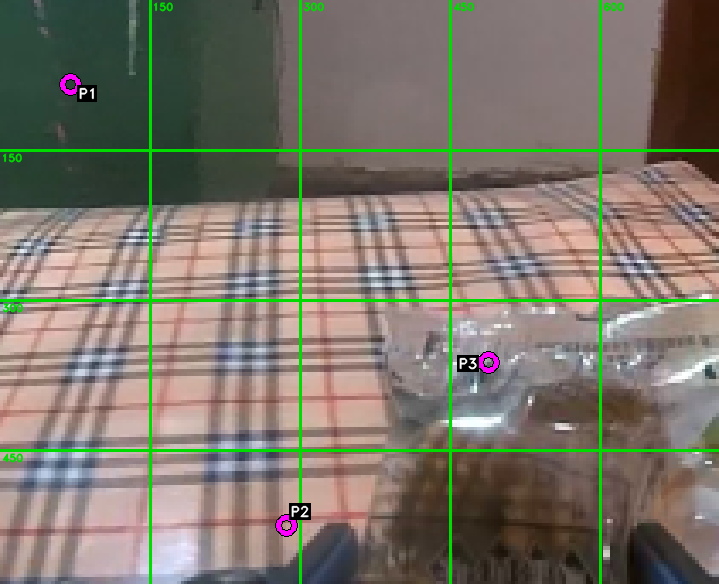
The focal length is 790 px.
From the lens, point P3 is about 147 mm away.
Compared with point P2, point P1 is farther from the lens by 480 mm.
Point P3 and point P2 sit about 232 mm from each other.
